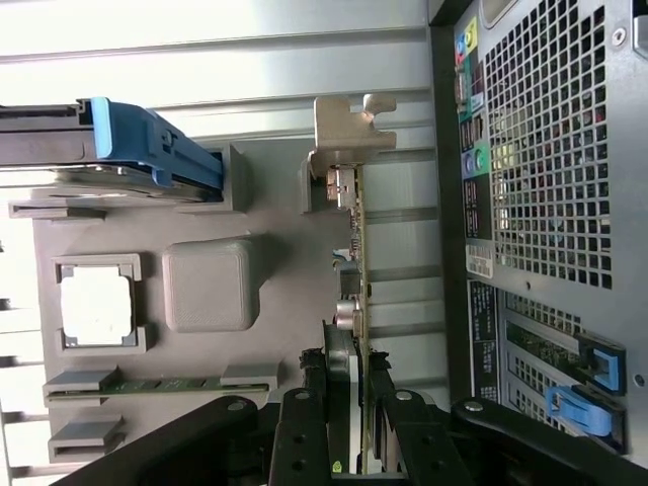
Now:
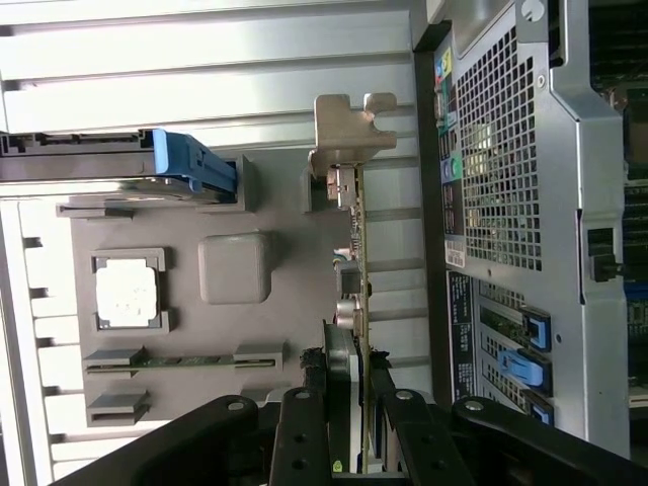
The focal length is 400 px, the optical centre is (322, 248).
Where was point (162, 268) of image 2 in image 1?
[138, 277]
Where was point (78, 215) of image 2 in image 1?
[39, 215]
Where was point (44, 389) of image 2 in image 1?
[4, 415]
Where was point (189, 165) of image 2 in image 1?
[148, 149]
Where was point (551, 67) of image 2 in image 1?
[635, 16]
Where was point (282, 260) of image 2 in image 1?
[279, 267]
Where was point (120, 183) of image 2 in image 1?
[59, 173]
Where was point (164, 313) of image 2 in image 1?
[140, 329]
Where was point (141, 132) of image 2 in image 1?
[80, 103]
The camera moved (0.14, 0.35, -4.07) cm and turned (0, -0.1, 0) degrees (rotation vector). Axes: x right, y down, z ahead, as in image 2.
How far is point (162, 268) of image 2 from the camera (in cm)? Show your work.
In image 1: (138, 277)
Lens distortion: small
With the camera's turn undone = (138, 277) rotated by (0, 0.1, 0) degrees = (139, 277)
Parallax in x = 139 - 162 = -23 px
Pixels from centre = 139 - 322 = -183 px
Depth = (focal length * move right - pixels from centre * move ahead) / parallax = (400 * 0.14 - (-183) * (-4.07)) / (-23) = (56 - 744.81) / (-23) = -688.81 / (-23) = 29.9 cm
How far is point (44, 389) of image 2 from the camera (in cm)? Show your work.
In image 1: (4, 415)
Lens distortion: small
With the camera's turn undone = (4, 415) rotated by (0, 0.1, 0) degrees = (5, 415)
Parallax in x = 5 - 44 = -39 px
Pixels from centre = 5 - 322 = -317 px
Depth = (focal length * move right - pixels from centre * move ahead) / parallax = (400 * 0.14 - (-317) * (-4.07)) / (-39) = (56 - 1290.19) / (-39) = -1234.19 / (-39) = 31.6 cm
